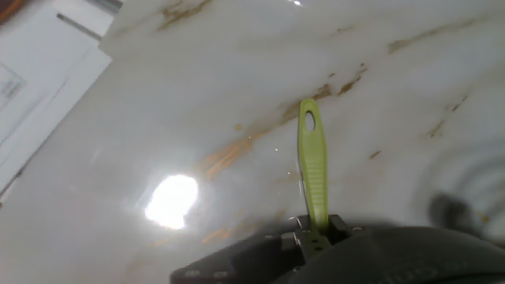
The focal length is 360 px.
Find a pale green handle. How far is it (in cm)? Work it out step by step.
Position in the image: (311, 139)
Opposite edges: (299, 166), (325, 165)
Size in pixels = sqrt((325 - 299)^2 + (166 - 165)^2) = 26 px
Physical size ≈ 1.6 cm
Distance = focal length * physical size / size in pixels = 360 * 1.6 / 26 = 22.2 cm
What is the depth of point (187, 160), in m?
0.21
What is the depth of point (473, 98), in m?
0.24
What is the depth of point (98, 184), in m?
0.20
